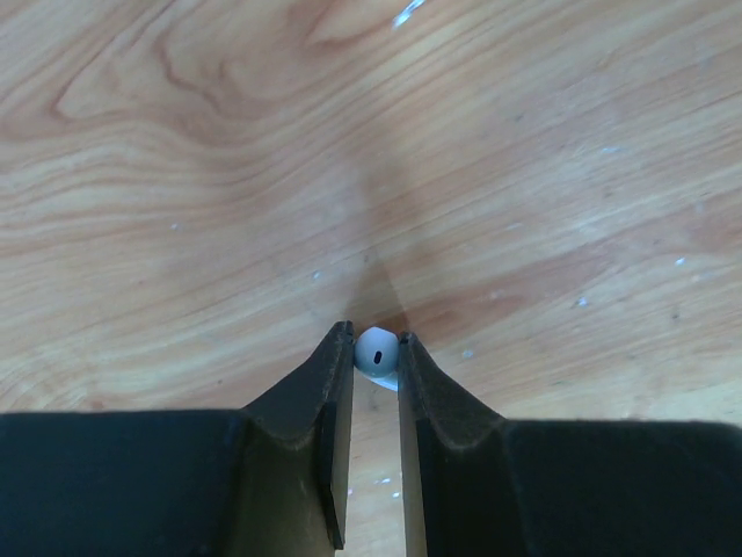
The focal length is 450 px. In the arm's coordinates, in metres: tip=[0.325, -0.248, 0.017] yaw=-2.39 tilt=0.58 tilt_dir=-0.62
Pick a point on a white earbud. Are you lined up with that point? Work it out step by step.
White earbud: pixel (377, 347)
Spot straight below the gripper: (375, 338)
Offset right in the picture: about 0.001 m
Offset up in the picture: about 0.000 m
Picture right, in the arm's axes = (cos(yaw), sin(yaw)) = (cos(-2.39), sin(-2.39)) = (-0.731, -0.683)
Picture up, in the arm's axes = (-sin(yaw), cos(yaw)) = (0.683, -0.731)
Move = offset right * picture right + offset up * picture up = 0.001 * (-0.731, -0.683) + 0.000 * (0.683, -0.731) = (-0.001, -0.001) m
Goal = tip + move = (0.325, -0.248) + (-0.001, -0.001) = (0.324, -0.249) m
Distance to move = sqrt((-0.001)^2 + (-0.001)^2) = 0.001 m
Lined up (within 0.02 m)? 0.001 < 0.02, so yes
